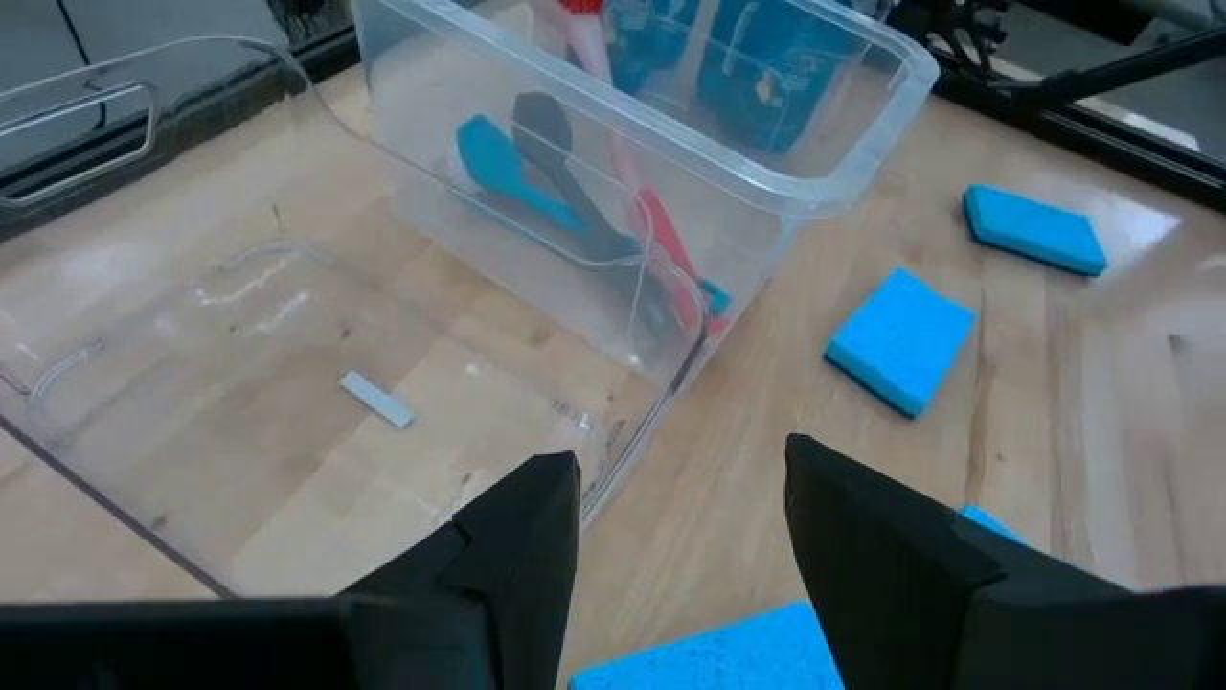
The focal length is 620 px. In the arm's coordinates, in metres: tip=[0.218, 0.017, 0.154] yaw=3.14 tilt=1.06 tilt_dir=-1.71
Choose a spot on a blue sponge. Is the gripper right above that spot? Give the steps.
Blue sponge: pixel (895, 344)
Where the gripper would land: (542, 674)
Error right in the image: about 0.191 m
Error up in the image: about 0.182 m
Image right, in the arm's axes = (cos(yaw), sin(yaw)) = (cos(3.14), sin(3.14)) = (-1.000, 0.002)
Image up, in the arm's axes = (-sin(yaw), cos(yaw)) = (-0.002, -1.000)
Move = error right * image right + error up * image up = 0.191 * (-1.000, 0.002) + 0.182 * (-0.002, -1.000) = (-0.191, -0.182) m
New position = tip + move = (0.218, 0.017) + (-0.191, -0.182) = (0.027, -0.165) m
Length of the move = sqrt((-0.191)^2 + (-0.182)^2) = 0.264 m
Lined up (within 0.02 m)? 0.264 >= 0.02, so no
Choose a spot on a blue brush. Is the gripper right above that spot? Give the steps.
Blue brush: pixel (491, 160)
Where the gripper would land: (542, 674)
Error right in the image: about -0.051 m
Error up in the image: about 0.192 m
Image right, in the arm's axes = (cos(yaw), sin(yaw)) = (cos(3.14), sin(3.14)) = (-1.000, 0.002)
Image up, in the arm's axes = (-sin(yaw), cos(yaw)) = (-0.002, -1.000)
Move = error right * image right + error up * image up = -0.051 * (-1.000, 0.002) + 0.192 * (-0.002, -1.000) = (0.051, -0.192) m
New position = tip + move = (0.218, 0.017) + (0.051, -0.192) = (0.269, -0.175) m
Length of the move = sqrt(0.051^2 + (-0.192)^2) = 0.199 m
Lined up (within 0.02 m)? 0.199 >= 0.02, so no
